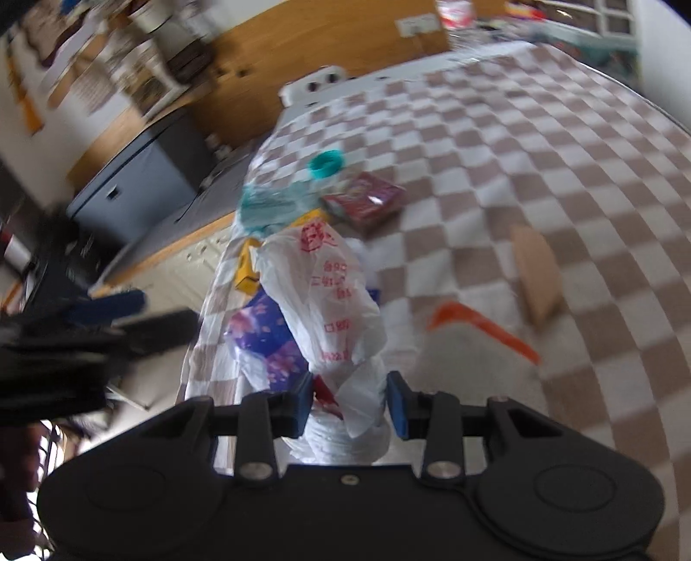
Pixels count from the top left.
[INFO] camera depth of the checkered bed at <540, 151>: 280 mm
[INFO] straight-line distance the checkered bed at <540, 151> to point <79, 276>: 1765 mm
[INFO] distance from camera to point <475, 508>: 46 mm
[INFO] true distance point <589, 113> to point <256, 139>: 1358 mm
[INFO] depth at point <589, 113>: 290 mm
[INFO] foreground pick, point <256, 139> vs point <435, 294>: Point <435, 294>
[INFO] point <379, 158> depth from viewpoint: 376 mm
